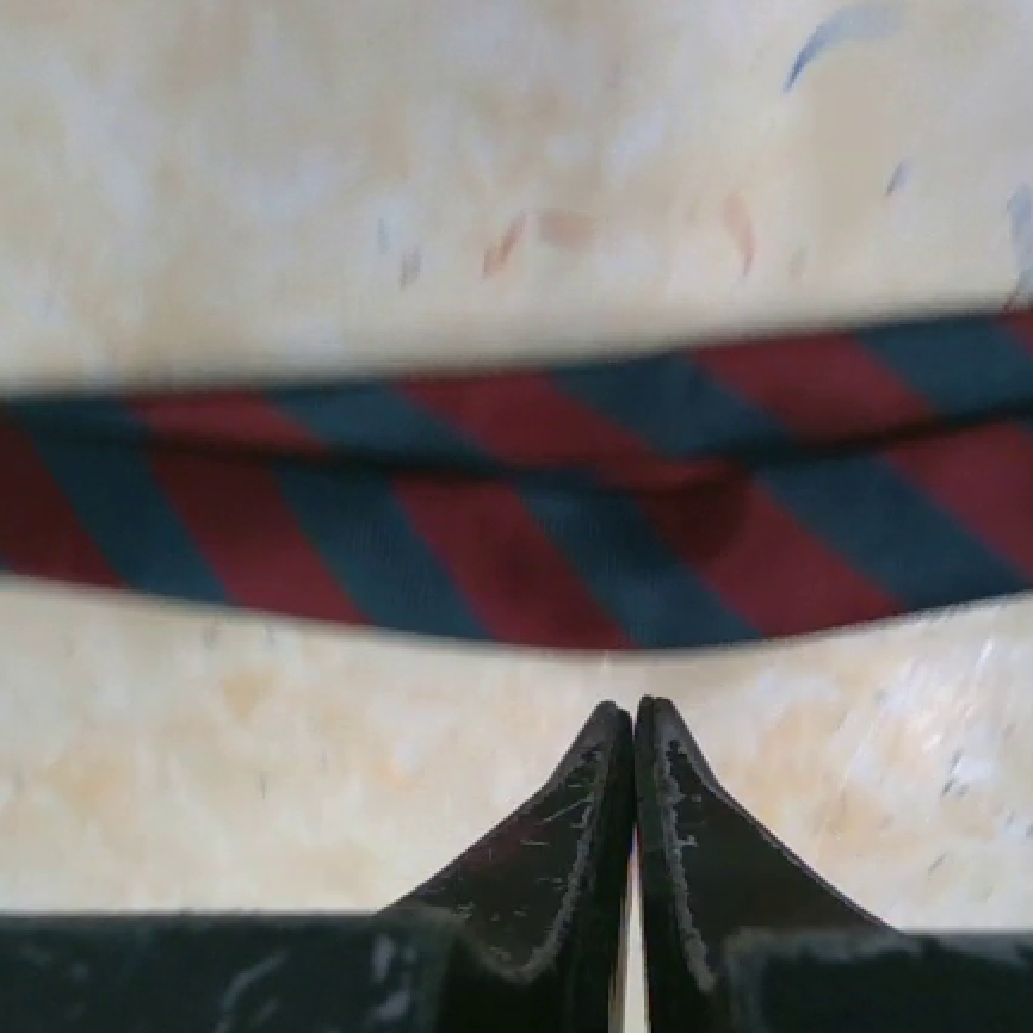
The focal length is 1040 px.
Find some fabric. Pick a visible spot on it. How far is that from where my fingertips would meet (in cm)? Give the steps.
Where the fingertips would meet: pixel (636, 722), depth ≈ 14.9 cm
Fabric: pixel (778, 487), depth ≈ 20.7 cm
Ahead = object depth − fingertip depth = 20.7 − 14.9 = 5.8 cm
Right of the fingertips ≈ 2.7 cm
Down from the fingertips ≈ -3.9 cm
Distance = √(ahead² + right² + down²) = √(5.8² + 2.7² + (-3.9)²) = 7.5 cm
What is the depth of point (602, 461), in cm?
21.1
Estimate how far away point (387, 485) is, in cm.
21.6
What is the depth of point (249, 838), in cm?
24.3
